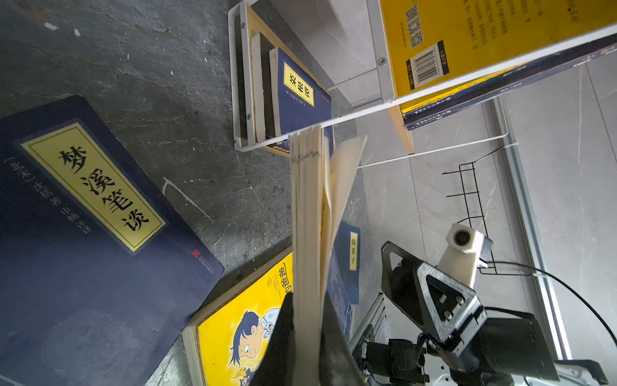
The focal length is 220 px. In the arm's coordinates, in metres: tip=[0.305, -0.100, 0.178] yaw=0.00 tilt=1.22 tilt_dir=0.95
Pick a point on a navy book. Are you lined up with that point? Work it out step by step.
Navy book: pixel (110, 272)
Where the gripper would land, going straight down: (137, 298)
Gap right in the image ≈ -0.023 m
Gap up in the image ≈ 0.017 m
Image right, in the arm's axes = (cos(yaw), sin(yaw)) = (cos(0.00), sin(0.00)) = (1.000, 0.000)
Image up, in the arm's axes = (-sin(yaw), cos(yaw)) = (0.000, 1.000)
Move = gap right * image right + gap up * image up = -0.023 * (1.000, 0.000) + 0.017 * (0.000, 1.000) = (-0.023, 0.017) m
New position = tip + move = (0.305, -0.100) + (-0.023, 0.017) = (0.282, -0.083) m
Distance to move = sqrt((-0.023)^2 + 0.017^2) = 0.029 m
Lined up (within 0.02 m)? 0.029 >= 0.02, so no
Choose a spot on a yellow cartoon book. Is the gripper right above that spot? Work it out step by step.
Yellow cartoon book: pixel (228, 331)
Where the gripper would land, going straight down: (137, 298)
Gap right in the image ≈ 0.091 m
Gap up in the image ≈ -0.033 m
Image right, in the arm's axes = (cos(yaw), sin(yaw)) = (cos(0.00), sin(0.00)) = (1.000, 0.000)
Image up, in the arm's axes = (-sin(yaw), cos(yaw)) = (0.000, 1.000)
Move = gap right * image right + gap up * image up = 0.091 * (1.000, 0.000) + (-0.033) * (0.000, 1.000) = (0.091, -0.033) m
New position = tip + move = (0.305, -0.100) + (0.091, -0.033) = (0.396, -0.133) m
Distance to move = sqrt(0.091^2 + (-0.033)^2) = 0.097 m
Lined up (within 0.02 m)? 0.097 >= 0.02, so no
